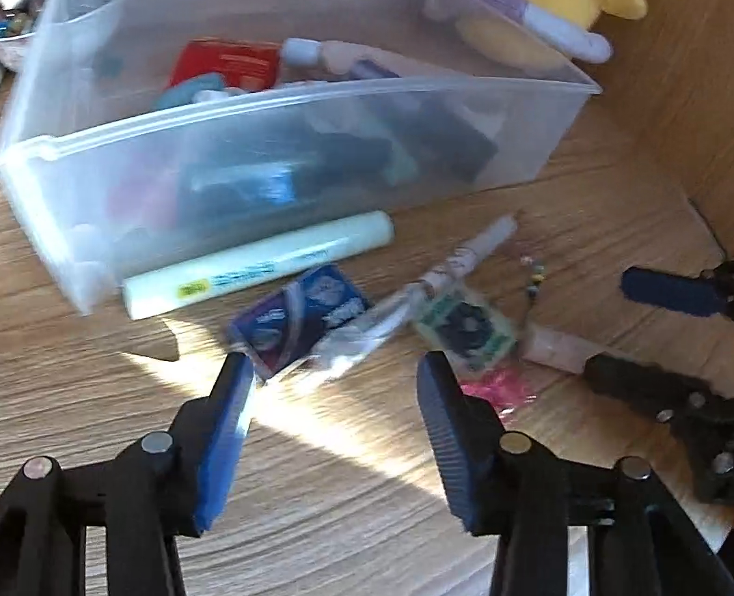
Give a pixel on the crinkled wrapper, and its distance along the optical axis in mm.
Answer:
[359, 345], 143 mm

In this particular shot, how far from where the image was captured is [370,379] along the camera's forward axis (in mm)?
149

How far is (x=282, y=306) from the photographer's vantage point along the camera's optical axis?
14.8 centimetres

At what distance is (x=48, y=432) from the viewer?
0.107 m

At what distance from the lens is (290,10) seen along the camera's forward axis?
0.709ft

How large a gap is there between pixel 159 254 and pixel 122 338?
0.111ft

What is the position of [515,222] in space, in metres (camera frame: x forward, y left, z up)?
(0.212, -0.080, 0.039)

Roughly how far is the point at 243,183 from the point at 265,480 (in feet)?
0.314

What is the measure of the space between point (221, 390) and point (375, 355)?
0.229 feet

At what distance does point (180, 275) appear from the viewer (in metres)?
0.135

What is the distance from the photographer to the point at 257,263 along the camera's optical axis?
147 mm

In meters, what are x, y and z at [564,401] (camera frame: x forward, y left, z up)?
(0.160, -0.083, -0.045)

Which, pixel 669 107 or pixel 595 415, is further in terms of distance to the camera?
pixel 669 107

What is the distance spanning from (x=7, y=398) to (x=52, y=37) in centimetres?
15.1

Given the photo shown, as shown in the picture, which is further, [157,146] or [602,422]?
[602,422]

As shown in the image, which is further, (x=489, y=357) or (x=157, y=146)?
(x=489, y=357)

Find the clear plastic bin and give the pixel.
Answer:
(543, 137)

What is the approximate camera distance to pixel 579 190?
247mm

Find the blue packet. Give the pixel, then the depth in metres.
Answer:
[301,321], 0.146 metres

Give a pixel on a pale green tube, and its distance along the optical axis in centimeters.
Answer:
(256,263), 14.7 centimeters

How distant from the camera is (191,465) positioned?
7.1 cm
